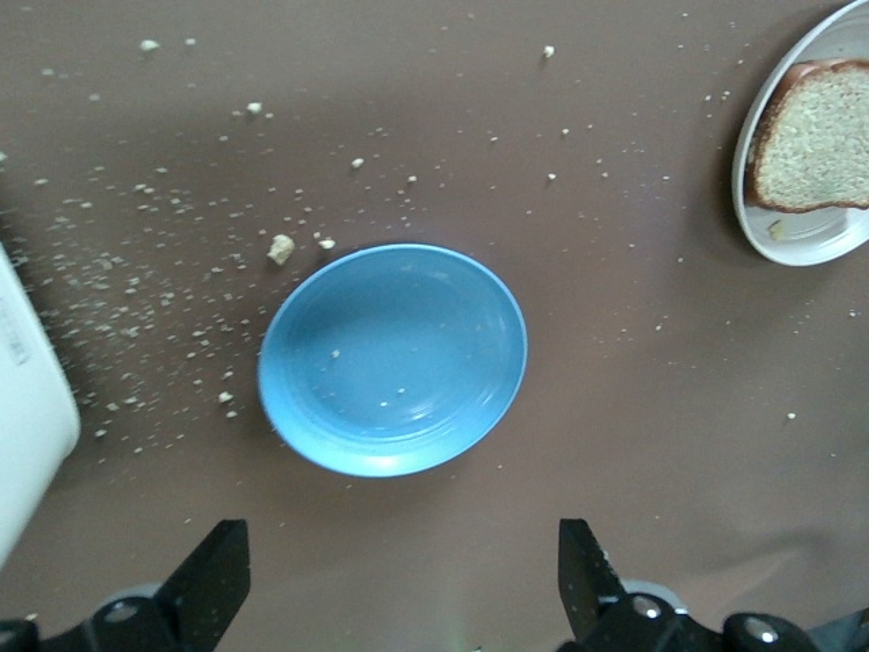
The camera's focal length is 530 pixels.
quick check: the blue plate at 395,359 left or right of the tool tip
left
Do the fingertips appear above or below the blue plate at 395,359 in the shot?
below
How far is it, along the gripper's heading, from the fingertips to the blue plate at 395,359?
0.240 m
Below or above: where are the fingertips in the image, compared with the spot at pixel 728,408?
below
